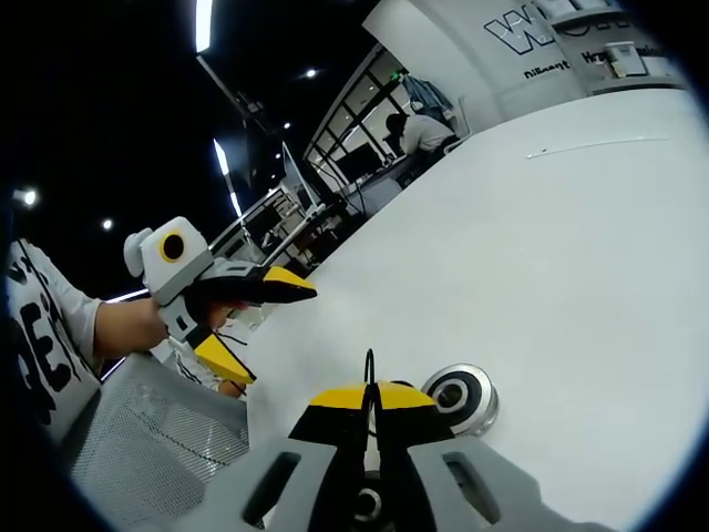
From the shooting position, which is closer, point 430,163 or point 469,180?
point 469,180

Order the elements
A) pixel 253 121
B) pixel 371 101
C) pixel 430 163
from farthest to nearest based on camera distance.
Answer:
pixel 371 101 > pixel 430 163 > pixel 253 121

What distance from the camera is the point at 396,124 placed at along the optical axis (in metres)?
1.81

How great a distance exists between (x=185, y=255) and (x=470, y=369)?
24.7cm

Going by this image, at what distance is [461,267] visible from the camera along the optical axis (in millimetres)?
213

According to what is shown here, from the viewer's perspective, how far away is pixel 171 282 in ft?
0.54

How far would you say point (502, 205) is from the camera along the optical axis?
0.25 metres

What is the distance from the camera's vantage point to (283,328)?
414 millimetres

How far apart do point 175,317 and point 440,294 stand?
24.3 centimetres

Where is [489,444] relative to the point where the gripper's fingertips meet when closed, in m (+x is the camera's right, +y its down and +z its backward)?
(0.055, 0.021, 0.048)

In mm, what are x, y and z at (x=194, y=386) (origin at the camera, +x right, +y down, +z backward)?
(-237, 158, -233)

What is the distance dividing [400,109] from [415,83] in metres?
1.37

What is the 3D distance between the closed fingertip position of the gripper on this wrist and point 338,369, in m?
0.10

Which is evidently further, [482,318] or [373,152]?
[373,152]

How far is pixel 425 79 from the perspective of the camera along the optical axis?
173.8 cm

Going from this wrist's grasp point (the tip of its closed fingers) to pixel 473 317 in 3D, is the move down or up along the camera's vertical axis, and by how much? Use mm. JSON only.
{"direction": "up", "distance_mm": 29}

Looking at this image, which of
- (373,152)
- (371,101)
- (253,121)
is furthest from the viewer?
(371,101)

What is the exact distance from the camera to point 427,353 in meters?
0.16

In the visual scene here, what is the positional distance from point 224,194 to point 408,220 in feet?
15.26

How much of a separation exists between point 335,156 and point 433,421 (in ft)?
17.17

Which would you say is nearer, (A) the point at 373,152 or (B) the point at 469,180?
(B) the point at 469,180

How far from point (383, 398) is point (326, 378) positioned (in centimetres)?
14.3

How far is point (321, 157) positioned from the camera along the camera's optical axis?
4.67 m

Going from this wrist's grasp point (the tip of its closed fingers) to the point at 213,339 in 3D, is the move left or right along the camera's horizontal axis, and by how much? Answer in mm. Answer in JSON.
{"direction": "left", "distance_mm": 116}

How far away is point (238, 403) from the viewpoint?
0.851 feet

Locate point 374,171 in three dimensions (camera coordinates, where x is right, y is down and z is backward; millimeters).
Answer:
(118, -1190, -2585)

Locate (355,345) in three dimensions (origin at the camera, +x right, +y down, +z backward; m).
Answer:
(-0.010, 0.073, -0.227)
